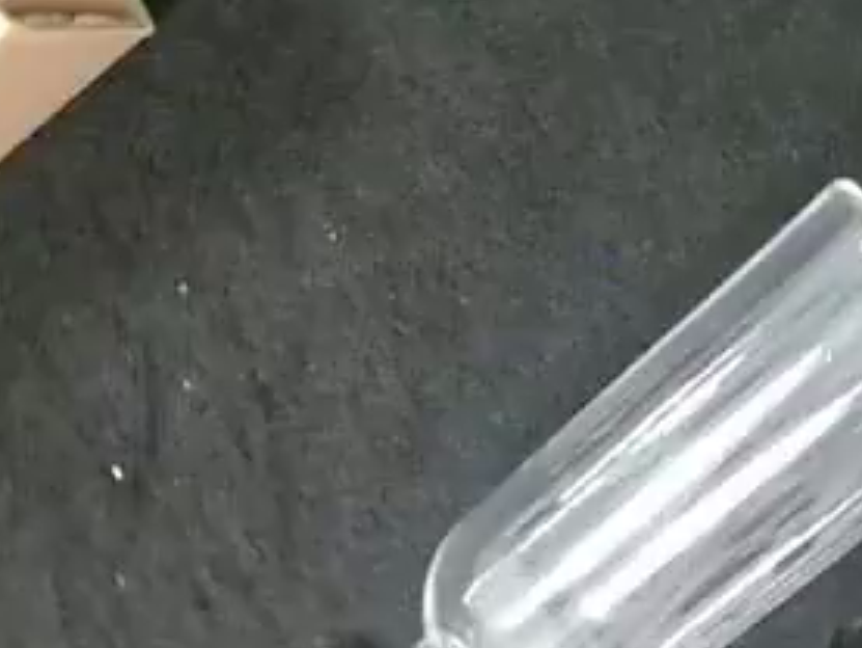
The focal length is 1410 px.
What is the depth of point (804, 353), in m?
0.218
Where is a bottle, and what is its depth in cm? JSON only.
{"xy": [829, 384], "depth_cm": 21.8}
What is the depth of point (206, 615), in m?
0.256
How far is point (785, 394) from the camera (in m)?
0.220
